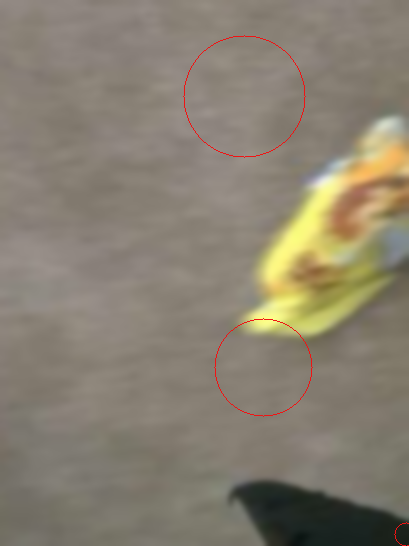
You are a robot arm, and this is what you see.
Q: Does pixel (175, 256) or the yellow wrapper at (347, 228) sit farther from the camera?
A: Pixel (175, 256).
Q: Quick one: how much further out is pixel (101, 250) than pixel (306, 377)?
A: 8 cm.
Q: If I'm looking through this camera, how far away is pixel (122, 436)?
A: 42 cm.
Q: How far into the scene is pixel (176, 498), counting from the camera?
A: 39 cm.
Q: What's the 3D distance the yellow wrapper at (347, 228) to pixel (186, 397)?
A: 14 cm.
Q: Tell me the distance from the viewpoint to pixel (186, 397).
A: 40 cm.
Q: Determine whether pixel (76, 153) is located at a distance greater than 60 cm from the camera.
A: No.
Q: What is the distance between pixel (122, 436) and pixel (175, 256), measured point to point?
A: 13 cm.
